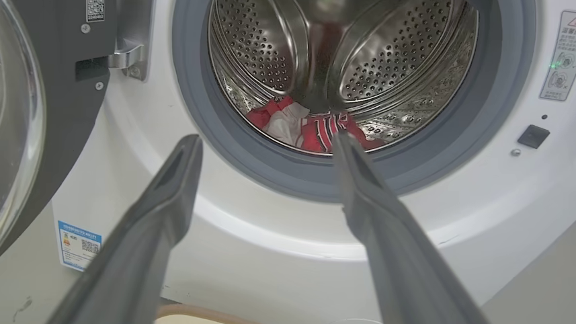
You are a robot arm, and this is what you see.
<question>How far is the surface at (110,131) away from the surface at (545,231)? No need to be exact.</question>
<answer>20 in.</answer>
<question>How far is the surface at (158,96) away from the surface at (57,230)? No need to be exact.</question>
<answer>12 in.</answer>
<question>How far is the surface at (533,121) away from the surface at (5,195)? No need to be exact.</question>
<answer>17 in.</answer>
<question>Please tell me the depth of the surface at (158,96) as seen from the camera. No need to be exact.</question>
<answer>14 in.</answer>
<question>how far away is the surface at (110,131) from the camera in this shot
No need to be exact.</question>
<answer>15 in.</answer>
